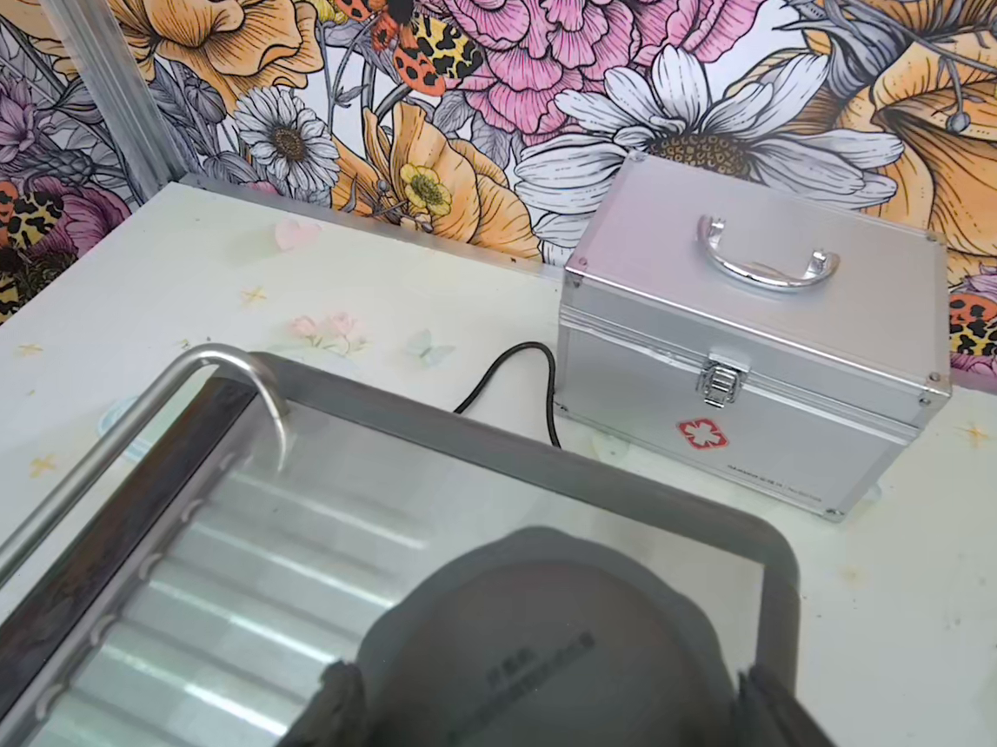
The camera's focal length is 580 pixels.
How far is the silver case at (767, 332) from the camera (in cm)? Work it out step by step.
Actual size ≈ 25.5 cm
Edge pixels: (572, 256), (943, 402)
Size in the image = sqrt((943 - 572)^2 + (402 - 256)^2) = 399 px
Distance from the camera = focal length * actual size / size in the image = 580 * 25.5 / 399 = 37.1 cm
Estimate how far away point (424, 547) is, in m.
0.171
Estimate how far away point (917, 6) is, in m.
0.412
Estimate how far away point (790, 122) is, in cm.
49.2
